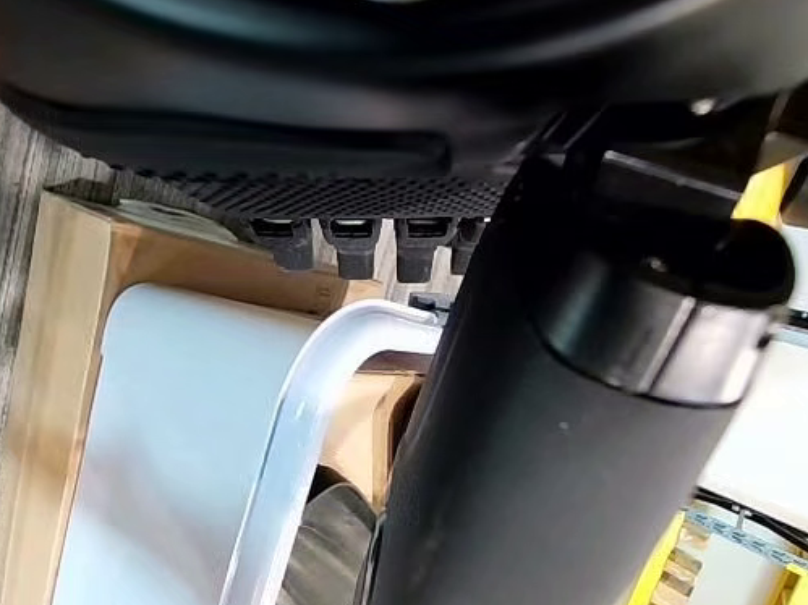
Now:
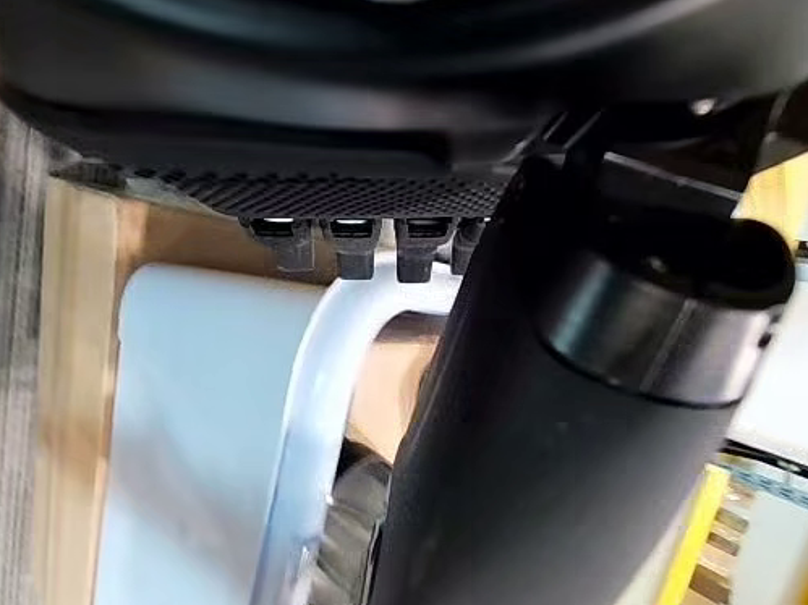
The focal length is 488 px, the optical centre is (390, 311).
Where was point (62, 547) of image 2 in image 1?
[19, 557]
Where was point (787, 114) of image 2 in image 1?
on the gripper
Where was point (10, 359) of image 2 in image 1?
out of view
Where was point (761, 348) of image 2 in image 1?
on the gripper
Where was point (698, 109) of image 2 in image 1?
on the gripper
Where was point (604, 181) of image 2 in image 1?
on the gripper
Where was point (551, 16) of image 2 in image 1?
on the gripper
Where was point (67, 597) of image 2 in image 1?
out of view
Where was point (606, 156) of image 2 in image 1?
on the gripper
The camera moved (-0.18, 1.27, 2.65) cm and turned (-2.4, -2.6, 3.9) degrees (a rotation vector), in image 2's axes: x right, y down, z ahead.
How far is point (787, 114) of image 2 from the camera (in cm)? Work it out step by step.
In image 1: it moves with the camera, so can't triangulate
Depth ≈ 5.5 cm
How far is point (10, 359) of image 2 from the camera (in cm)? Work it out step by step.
In image 1: out of view, so can't triangulate
Depth ≈ 52.2 cm
